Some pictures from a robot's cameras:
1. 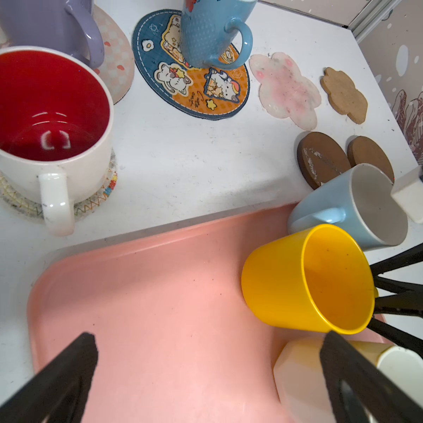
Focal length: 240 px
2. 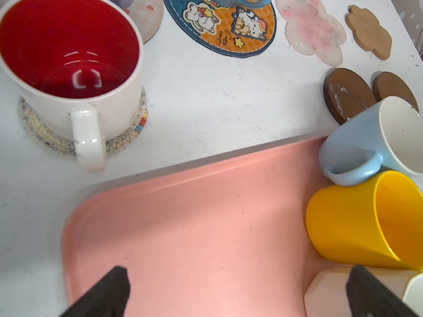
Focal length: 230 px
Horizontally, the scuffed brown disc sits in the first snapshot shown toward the right.
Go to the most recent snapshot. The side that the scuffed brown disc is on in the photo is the right.
